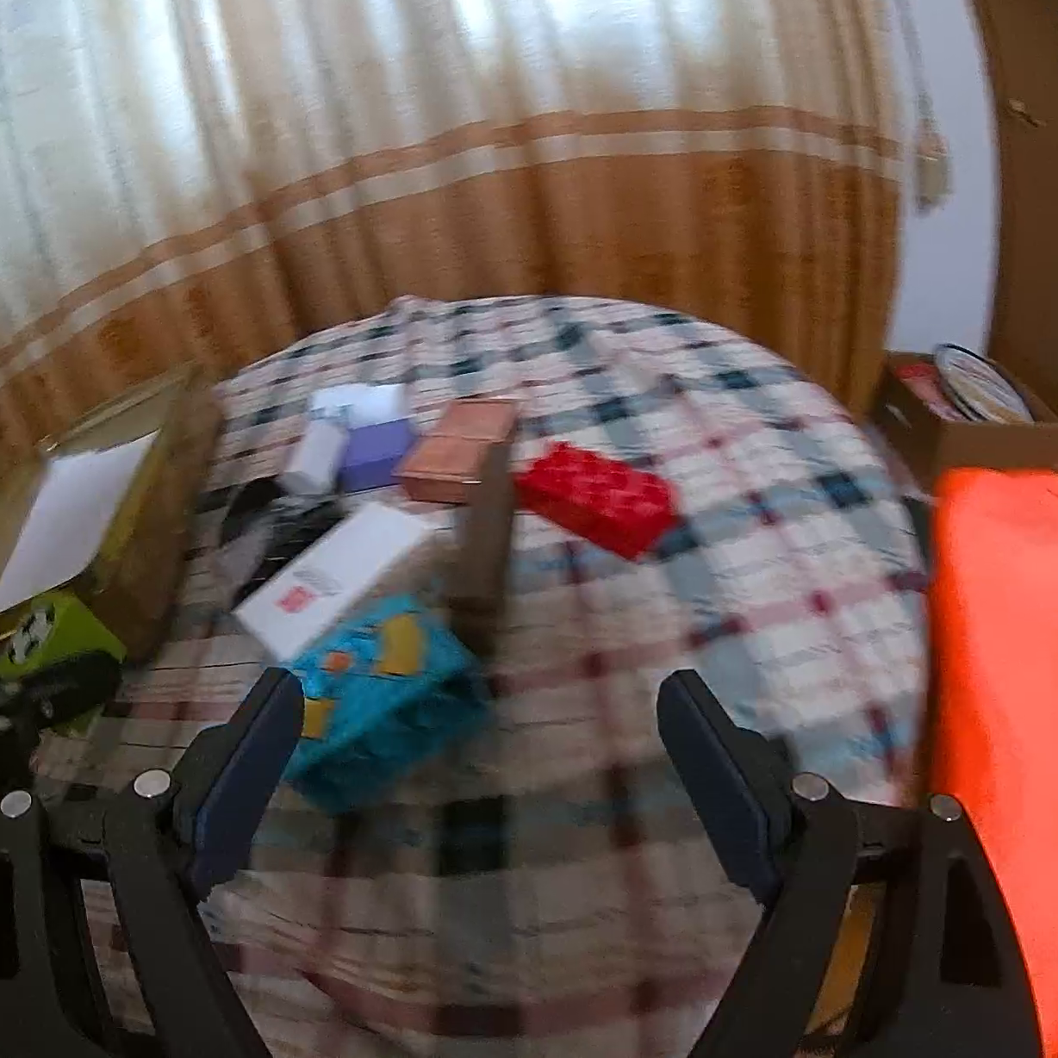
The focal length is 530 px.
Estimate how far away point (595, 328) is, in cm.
35.6
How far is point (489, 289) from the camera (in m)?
0.610
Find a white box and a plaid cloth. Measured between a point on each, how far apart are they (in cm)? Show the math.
White box: at (383, 550), depth ≈ 19.6 cm
Plaid cloth: at (537, 893), depth ≈ 10.8 cm
Difference in the image plane ≈ 9.6 cm
Depth difference = 19.6 - 10.8 = 8.8 cm
Straight-line distance = √(difference in the image plane² + depth difference²) = √(9.6² + 8.8²) = 13.0 cm
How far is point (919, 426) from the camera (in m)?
0.634
